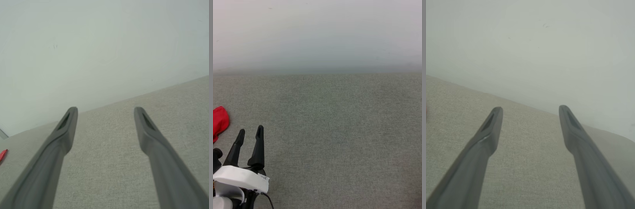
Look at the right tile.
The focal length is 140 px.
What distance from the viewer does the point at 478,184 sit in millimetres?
72

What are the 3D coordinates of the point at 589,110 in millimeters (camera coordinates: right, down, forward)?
(307, 29, 728)

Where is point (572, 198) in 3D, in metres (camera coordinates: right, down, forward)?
(0.075, 0.167, 0.252)

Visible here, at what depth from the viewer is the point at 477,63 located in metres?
0.545

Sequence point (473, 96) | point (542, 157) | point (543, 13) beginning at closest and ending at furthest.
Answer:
point (542, 157) → point (473, 96) → point (543, 13)

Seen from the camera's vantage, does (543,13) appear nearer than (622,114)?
Yes

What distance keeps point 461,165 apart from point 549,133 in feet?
1.087

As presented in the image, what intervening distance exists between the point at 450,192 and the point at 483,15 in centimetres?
54.2

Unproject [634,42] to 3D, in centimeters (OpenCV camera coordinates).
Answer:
(45.1, -26.8, 57.7)

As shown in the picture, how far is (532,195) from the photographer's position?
22.8 cm

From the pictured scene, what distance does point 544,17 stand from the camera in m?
0.490

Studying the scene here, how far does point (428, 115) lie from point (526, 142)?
0.650ft

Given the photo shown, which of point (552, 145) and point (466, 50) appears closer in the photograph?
point (552, 145)

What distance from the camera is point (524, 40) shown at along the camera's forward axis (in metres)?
0.522

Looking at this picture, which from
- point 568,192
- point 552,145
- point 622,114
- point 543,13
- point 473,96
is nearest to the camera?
point 568,192

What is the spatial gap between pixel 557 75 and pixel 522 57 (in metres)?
0.166

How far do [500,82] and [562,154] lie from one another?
0.387 meters

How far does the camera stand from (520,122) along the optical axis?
371mm

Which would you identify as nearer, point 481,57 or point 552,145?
point 552,145

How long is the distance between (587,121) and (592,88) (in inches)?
7.70

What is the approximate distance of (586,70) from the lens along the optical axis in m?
0.611

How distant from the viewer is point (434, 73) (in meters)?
0.546

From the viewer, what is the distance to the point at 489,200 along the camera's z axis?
7.81 inches
